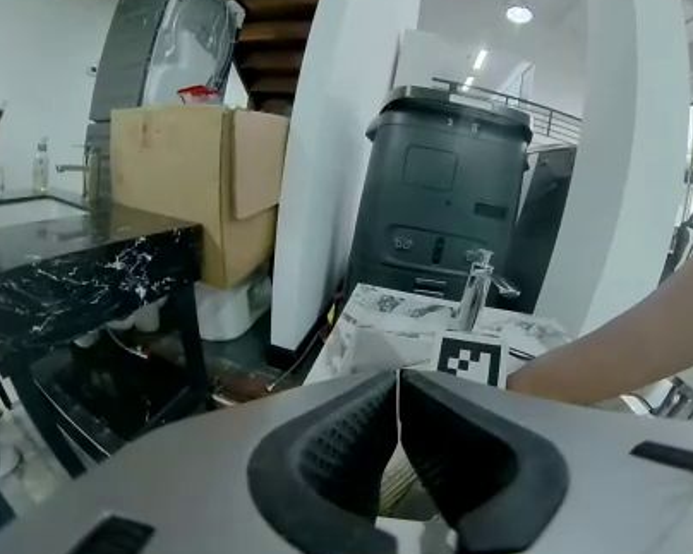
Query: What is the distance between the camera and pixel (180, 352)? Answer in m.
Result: The depth is 0.998m.
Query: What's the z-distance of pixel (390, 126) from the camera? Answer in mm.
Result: It's about 753mm away.
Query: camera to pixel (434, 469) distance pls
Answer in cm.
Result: 8.6cm.
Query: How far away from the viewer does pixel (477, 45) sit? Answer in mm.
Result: It's roughly 2848mm from the lens.
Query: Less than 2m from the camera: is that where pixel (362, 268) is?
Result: yep
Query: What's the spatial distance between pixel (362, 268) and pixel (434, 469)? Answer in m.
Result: 0.834m or so.
